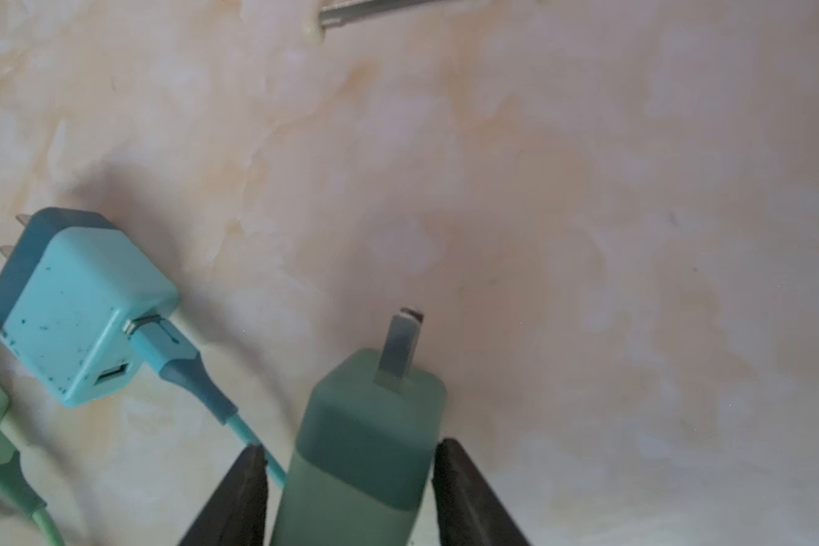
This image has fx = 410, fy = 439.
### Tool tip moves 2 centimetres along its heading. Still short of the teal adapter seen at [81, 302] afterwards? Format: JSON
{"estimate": true}

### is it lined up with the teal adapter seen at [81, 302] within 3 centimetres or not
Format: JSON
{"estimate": false}

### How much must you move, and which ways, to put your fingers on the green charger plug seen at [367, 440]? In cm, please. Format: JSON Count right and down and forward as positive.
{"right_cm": 0, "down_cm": -2, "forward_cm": -1}

